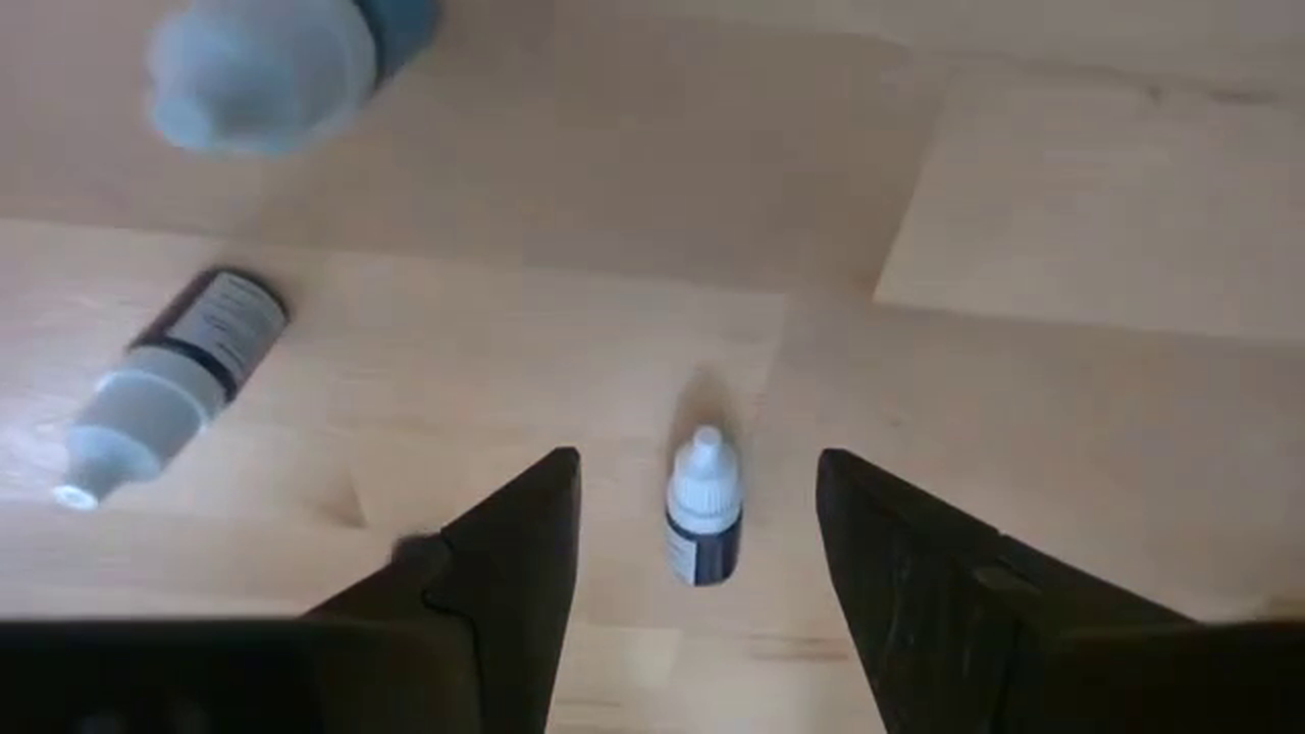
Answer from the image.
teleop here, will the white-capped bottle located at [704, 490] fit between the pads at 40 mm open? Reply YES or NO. YES
